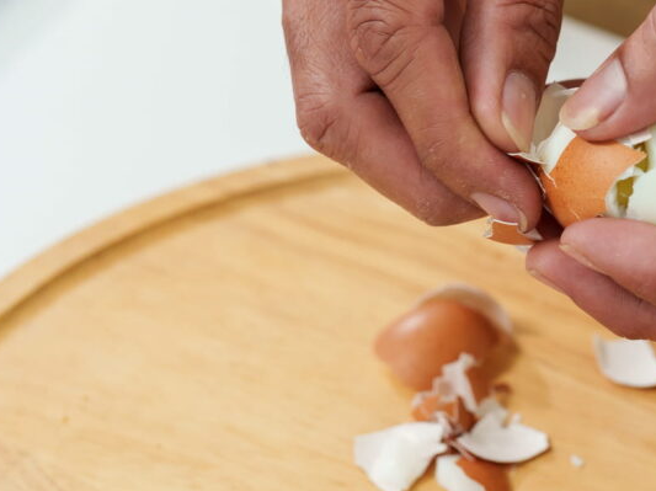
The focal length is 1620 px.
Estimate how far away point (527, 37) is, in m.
0.33
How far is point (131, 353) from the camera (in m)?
0.40
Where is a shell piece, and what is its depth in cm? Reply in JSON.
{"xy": [442, 334], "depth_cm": 38.7}
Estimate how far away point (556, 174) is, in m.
0.32
